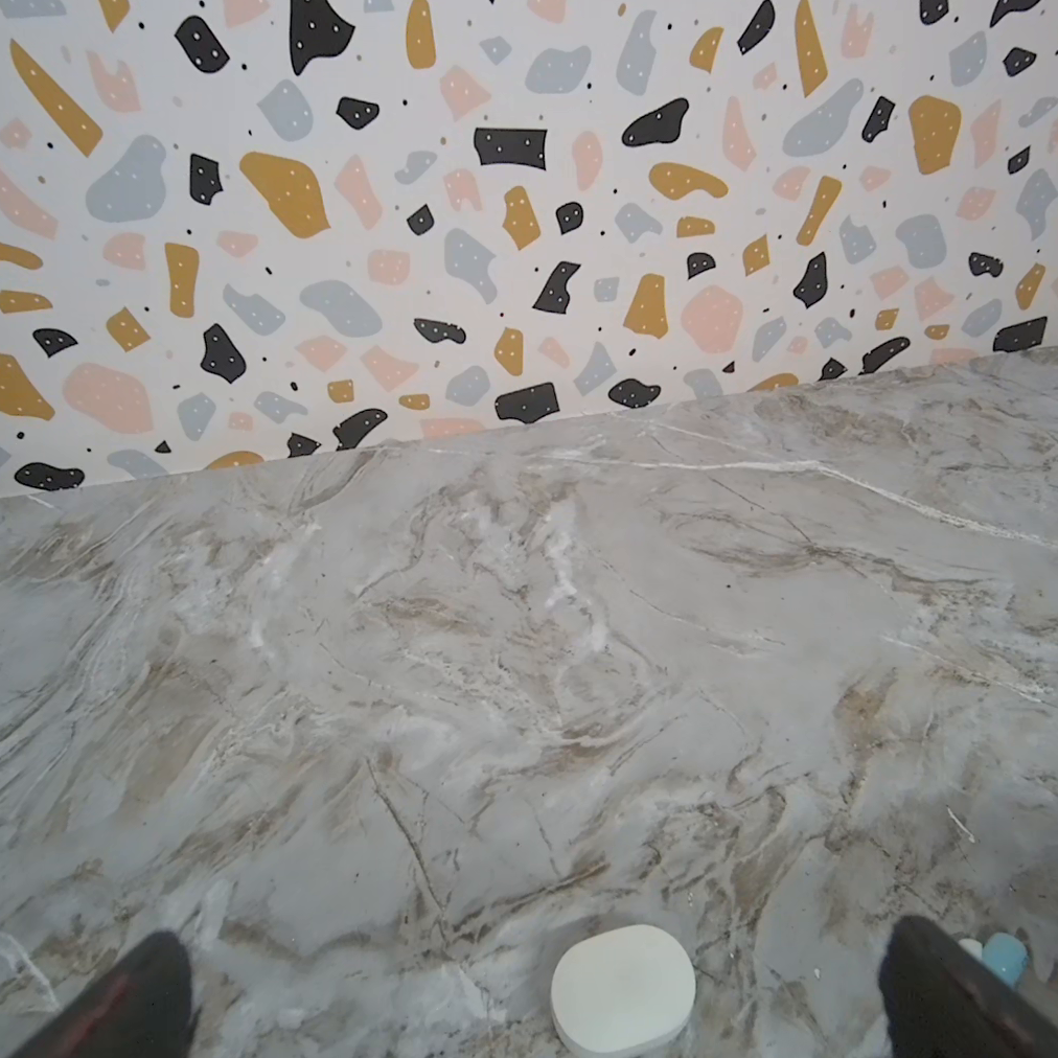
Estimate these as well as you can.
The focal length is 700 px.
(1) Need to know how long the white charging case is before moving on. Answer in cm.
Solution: 5.9 cm
